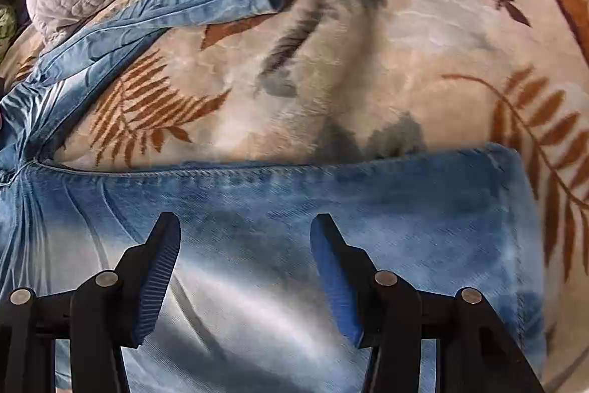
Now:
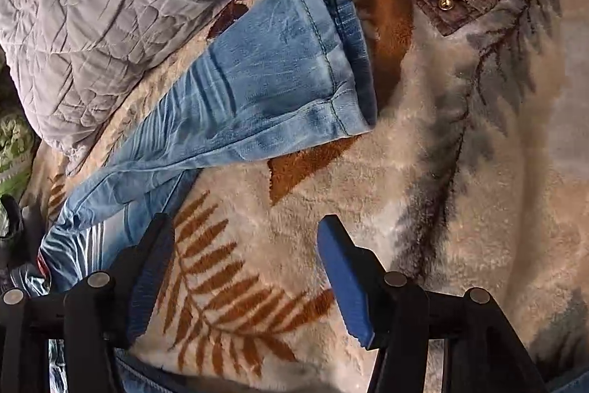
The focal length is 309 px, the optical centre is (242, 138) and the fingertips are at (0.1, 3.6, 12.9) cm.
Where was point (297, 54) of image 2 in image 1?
out of view
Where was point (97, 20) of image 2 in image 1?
out of view
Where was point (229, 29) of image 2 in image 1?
out of view
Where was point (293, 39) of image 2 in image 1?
out of view
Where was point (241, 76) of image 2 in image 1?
out of view
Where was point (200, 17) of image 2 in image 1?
out of view
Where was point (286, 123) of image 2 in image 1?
out of view
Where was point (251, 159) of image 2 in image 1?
[196, 21]
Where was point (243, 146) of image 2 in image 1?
[193, 10]
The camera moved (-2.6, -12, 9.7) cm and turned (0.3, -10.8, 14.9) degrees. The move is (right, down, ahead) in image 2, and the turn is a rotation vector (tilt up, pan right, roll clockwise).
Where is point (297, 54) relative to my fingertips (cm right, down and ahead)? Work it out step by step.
Match in image 1: out of view, so can't triangulate
Estimated depth ≈ 21.2 cm
Right of the camera ≈ 3.9 cm
Down from the camera ≈ -6.0 cm
Offset = (right, down, depth) − fingertips = (3.9, -6.0, 21.2) − (0.1, 3.6, 12.9) = (3.8, -9.6, 8.3) cm
Is that point where the fingertips would close? no
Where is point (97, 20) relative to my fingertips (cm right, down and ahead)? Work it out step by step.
Match in image 1: out of view, so can't triangulate
Estimated depth ≈ 26.6 cm
Right of the camera ≈ -14.3 cm
Down from the camera ≈ -11.7 cm
Offset = (right, down, depth) − fingertips = (-14.3, -11.7, 26.6) − (0.1, 3.6, 12.9) = (-14.4, -15.3, 13.7) cm
Is that point where the fingertips would close? no
